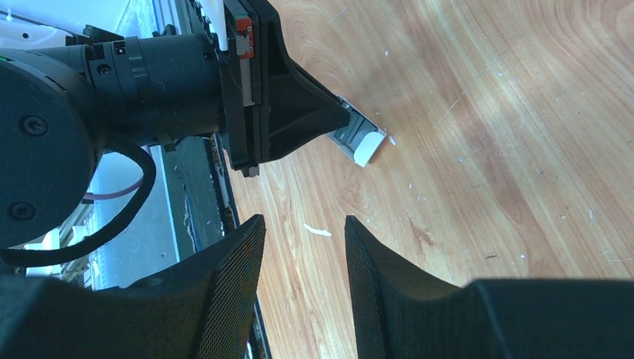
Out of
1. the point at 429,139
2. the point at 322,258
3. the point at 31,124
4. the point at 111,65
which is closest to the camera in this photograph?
the point at 31,124

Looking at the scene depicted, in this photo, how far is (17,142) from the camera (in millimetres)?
96

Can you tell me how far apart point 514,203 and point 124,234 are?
0.665m

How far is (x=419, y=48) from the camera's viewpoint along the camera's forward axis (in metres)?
0.243

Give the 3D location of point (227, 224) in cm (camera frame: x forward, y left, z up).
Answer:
(40.4, 10.9, -5.5)

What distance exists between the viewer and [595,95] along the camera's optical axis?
6.82 inches

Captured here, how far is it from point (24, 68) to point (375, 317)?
0.117 meters

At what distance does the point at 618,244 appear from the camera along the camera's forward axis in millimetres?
164

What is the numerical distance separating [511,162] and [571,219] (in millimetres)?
43

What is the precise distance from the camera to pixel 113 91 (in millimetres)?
159

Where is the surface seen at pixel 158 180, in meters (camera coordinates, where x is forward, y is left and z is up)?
(0.535, 0.256, -0.002)

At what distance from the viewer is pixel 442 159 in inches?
8.95

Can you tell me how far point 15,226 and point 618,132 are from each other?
25.8 cm

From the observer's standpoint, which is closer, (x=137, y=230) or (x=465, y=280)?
(x=465, y=280)

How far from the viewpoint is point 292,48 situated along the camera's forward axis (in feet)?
1.107

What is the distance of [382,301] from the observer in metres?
0.061

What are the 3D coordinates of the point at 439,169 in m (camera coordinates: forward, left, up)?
(0.228, -0.085, 0.007)

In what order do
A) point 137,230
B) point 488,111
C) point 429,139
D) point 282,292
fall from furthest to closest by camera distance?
point 137,230, point 282,292, point 429,139, point 488,111

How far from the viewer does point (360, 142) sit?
0.263 m

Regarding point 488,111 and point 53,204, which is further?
point 488,111

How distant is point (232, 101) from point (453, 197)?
0.502 ft

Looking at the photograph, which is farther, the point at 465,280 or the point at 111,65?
the point at 465,280

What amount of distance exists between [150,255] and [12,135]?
0.508m
